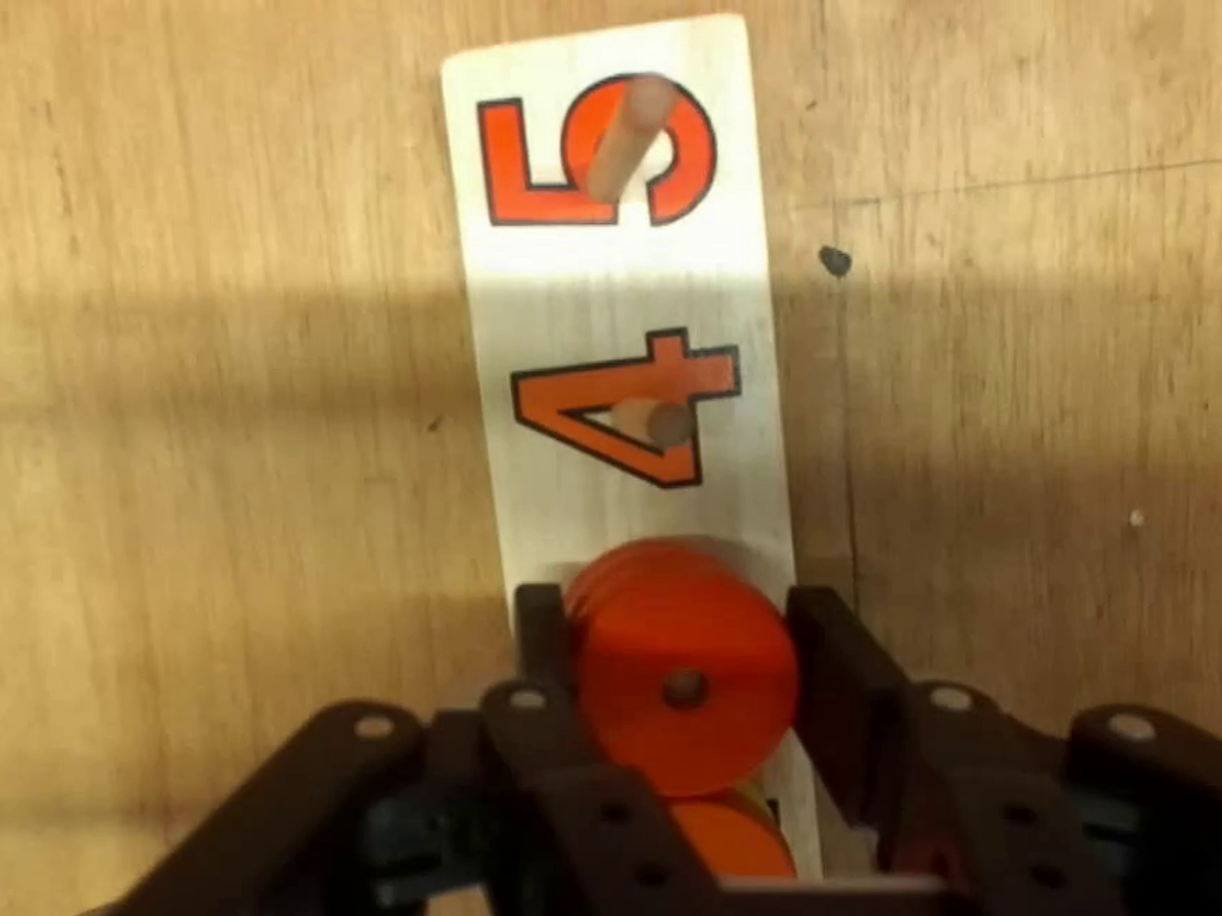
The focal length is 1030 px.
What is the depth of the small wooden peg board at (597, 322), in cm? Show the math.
Actual size: about 5.6 cm
Opposite edges: (474, 335), (770, 305)
Size in the image = sqrt((770 - 474)^2 + (335 - 305)^2) = 298 px
Depth = focal length * actual size / size in the image = 1030 * 5.6 / 298 = 19.4 cm
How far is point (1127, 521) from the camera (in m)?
0.198
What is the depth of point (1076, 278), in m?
0.192
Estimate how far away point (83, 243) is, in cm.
19.5
